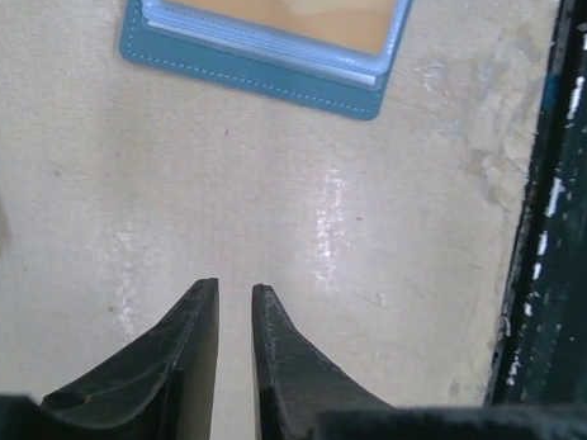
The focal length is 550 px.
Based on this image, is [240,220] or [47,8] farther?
[240,220]

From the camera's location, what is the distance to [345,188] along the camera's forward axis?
9.24 inches

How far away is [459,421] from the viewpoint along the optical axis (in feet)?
0.11

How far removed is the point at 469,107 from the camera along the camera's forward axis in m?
0.24

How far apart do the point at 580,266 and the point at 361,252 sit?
0.11 metres

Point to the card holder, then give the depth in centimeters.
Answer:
[250, 74], 20.4 centimeters

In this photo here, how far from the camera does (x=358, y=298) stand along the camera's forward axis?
0.25m

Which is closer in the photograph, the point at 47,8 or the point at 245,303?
the point at 47,8

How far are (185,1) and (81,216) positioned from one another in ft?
0.30

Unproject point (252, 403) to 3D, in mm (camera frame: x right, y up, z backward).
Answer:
(-20, -86, -257)

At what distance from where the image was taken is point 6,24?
184mm

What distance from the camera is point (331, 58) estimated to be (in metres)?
0.20

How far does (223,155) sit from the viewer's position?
0.22m

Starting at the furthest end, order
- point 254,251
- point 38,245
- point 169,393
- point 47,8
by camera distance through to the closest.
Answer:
point 254,251 → point 38,245 → point 47,8 → point 169,393

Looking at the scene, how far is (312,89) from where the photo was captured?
0.21 m

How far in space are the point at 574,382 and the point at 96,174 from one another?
0.857ft

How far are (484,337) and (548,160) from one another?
9.2cm

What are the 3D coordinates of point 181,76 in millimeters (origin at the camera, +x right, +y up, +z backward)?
(-43, 55, -204)
